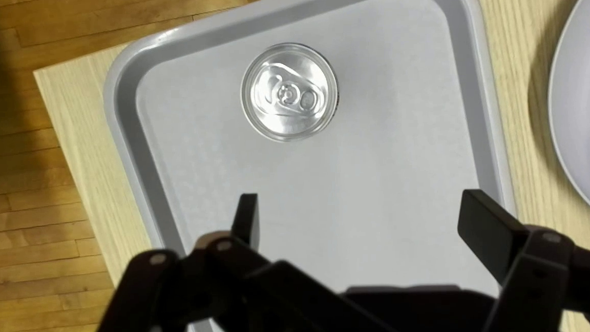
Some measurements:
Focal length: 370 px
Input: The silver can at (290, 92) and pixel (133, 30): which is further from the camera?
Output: Pixel (133, 30)
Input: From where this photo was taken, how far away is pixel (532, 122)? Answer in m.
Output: 0.306 m
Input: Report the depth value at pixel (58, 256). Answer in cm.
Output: 117.9 cm
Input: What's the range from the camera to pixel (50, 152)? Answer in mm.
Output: 1108 mm
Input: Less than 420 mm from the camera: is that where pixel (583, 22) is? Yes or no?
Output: Yes
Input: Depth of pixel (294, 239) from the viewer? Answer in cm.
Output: 33.6 cm
